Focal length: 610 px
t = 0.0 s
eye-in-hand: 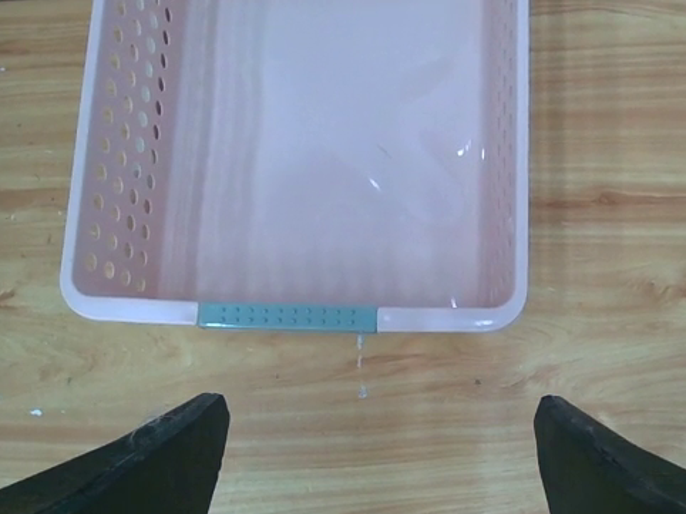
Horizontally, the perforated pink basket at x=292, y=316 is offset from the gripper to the left.
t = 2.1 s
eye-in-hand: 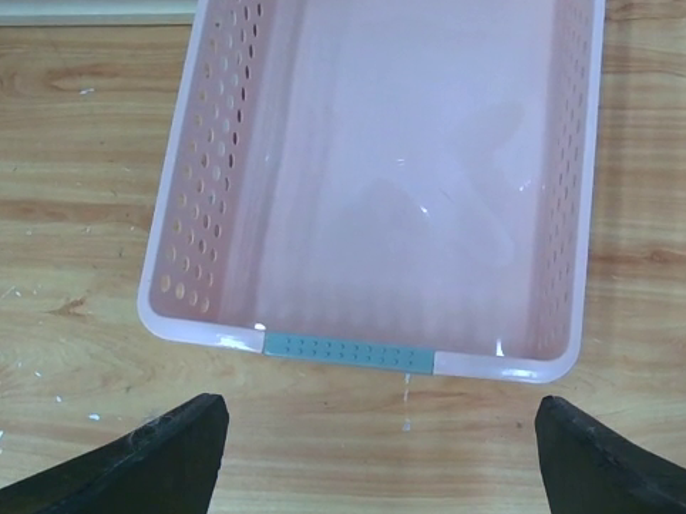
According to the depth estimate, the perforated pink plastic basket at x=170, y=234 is 30 cm from the camera.
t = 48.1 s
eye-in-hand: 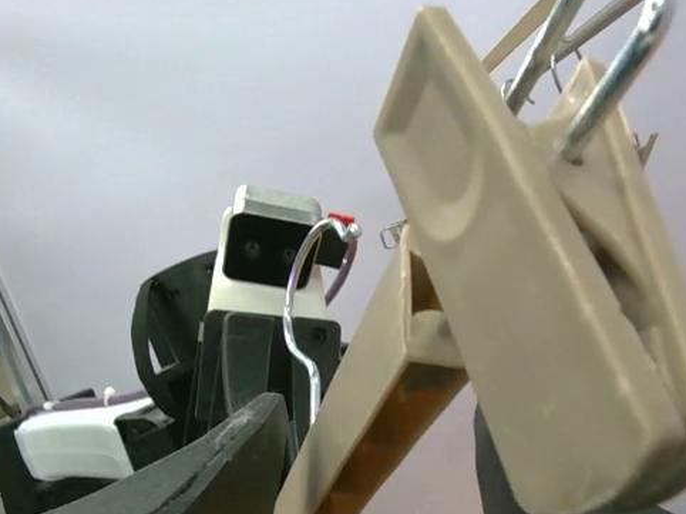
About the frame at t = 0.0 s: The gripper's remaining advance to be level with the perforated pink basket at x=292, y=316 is 10 cm.
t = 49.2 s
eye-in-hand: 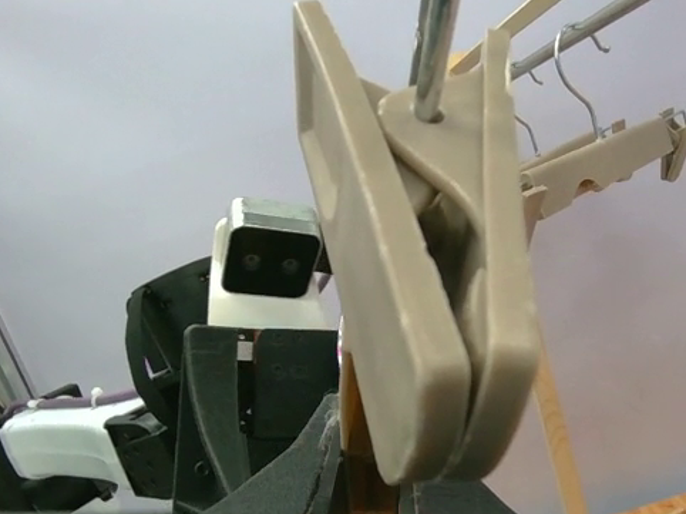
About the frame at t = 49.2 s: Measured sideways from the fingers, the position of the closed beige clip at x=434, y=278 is 1 cm right.
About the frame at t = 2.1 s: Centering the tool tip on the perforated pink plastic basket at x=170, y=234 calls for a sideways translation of 11 cm left.
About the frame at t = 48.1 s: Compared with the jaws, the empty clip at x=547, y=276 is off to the right.
